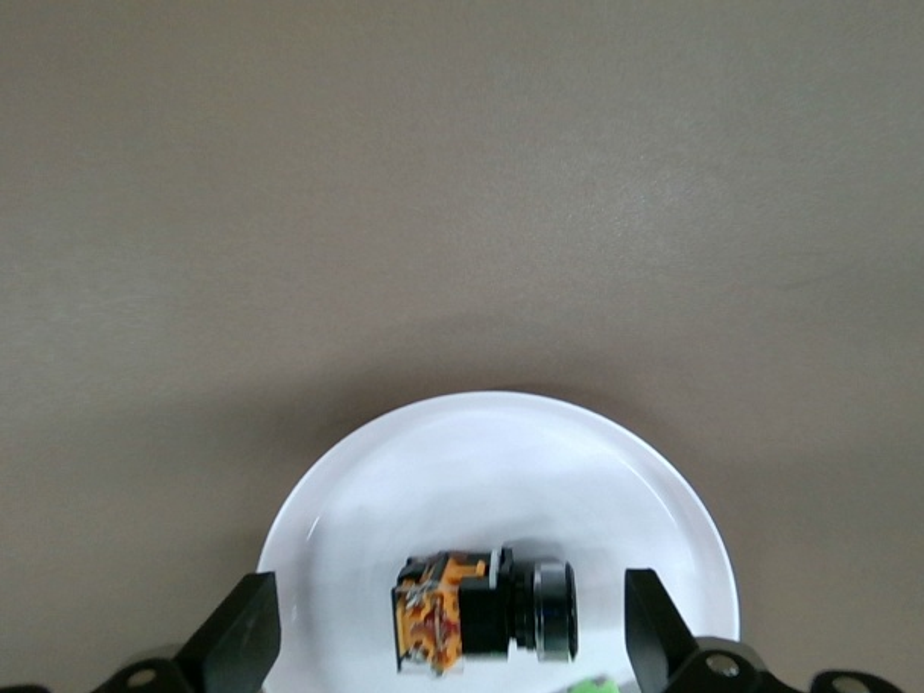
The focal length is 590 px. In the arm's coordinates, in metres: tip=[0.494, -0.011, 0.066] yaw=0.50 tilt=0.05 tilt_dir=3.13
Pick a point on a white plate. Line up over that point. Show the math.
White plate: at (471, 470)
Going straight down, the gripper lands at: (468, 502)
Gap right in the image ≈ 0.001 m
Gap up in the image ≈ 0.013 m
Image right, in the arm's axes = (cos(yaw), sin(yaw)) = (cos(0.50), sin(0.50)) = (0.878, 0.479)
Image up, in the arm's axes = (-sin(yaw), cos(yaw)) = (-0.479, 0.878)
Move = gap right × image right + gap up × image up = 0.001 × (0.878, 0.479) + 0.013 × (-0.479, 0.878) = (-0.005, 0.012) m
Target = tip + move = (0.494, -0.011) + (-0.005, 0.012) = (0.489, 0.001) m
Distance to move = √((-0.005)² + 0.012²) = 0.013 m
Lined up before the move (within 0.02 m)? 0.013 < 0.02, so yes
